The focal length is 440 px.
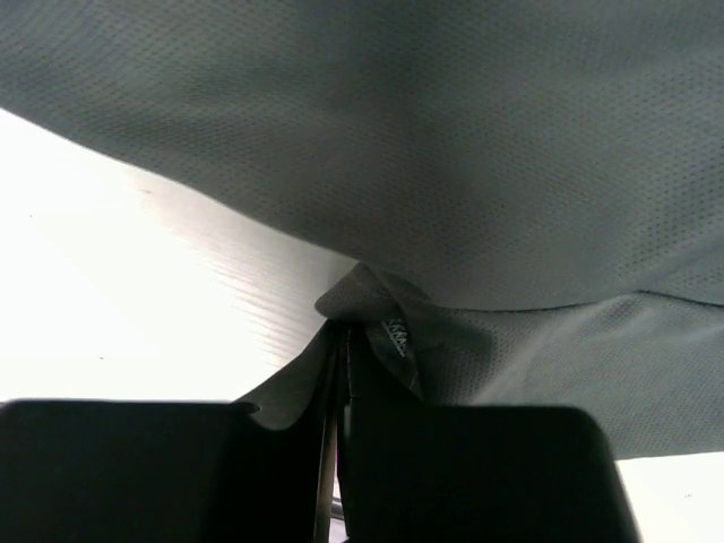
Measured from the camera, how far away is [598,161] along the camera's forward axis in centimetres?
10.4

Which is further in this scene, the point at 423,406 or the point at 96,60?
the point at 96,60

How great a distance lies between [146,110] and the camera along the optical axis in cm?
10.2

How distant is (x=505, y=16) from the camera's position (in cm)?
8.6

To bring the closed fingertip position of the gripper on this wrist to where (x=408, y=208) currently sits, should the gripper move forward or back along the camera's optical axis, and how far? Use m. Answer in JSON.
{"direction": "back", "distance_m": 0.033}

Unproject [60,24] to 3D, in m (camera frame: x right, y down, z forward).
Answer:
(-0.063, -0.053, 0.091)

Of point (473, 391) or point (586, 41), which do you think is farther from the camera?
point (473, 391)

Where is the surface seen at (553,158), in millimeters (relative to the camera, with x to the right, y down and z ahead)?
(46, -28, 105)

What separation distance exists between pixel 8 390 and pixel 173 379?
8.9cm

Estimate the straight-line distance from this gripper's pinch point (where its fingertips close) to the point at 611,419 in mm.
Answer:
110

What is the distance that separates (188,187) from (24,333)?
11.0 centimetres

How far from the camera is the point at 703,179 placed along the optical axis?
10.3cm

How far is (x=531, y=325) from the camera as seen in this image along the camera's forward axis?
13.6 centimetres

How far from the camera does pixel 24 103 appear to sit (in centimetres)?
10.1

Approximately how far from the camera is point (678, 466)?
0.188m

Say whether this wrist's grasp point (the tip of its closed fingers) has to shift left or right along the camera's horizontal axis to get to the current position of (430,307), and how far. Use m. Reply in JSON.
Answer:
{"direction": "right", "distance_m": 0.027}

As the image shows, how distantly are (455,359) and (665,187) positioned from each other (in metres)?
0.075

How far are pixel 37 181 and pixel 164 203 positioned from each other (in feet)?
0.118

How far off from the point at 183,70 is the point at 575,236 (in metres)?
0.103

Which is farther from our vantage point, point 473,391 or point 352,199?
point 473,391

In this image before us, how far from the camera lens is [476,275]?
125 mm

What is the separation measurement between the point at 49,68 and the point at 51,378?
0.147 m

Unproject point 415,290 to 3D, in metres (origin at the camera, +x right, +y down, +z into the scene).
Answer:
(0.016, 0.004, 0.132)

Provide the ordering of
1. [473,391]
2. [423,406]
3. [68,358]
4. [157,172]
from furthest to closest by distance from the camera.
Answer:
1. [68,358]
2. [473,391]
3. [157,172]
4. [423,406]

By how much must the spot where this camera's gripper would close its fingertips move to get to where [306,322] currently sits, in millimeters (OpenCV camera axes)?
(-13, -1, 2)

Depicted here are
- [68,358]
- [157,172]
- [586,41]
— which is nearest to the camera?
[586,41]

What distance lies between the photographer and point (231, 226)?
0.127 meters
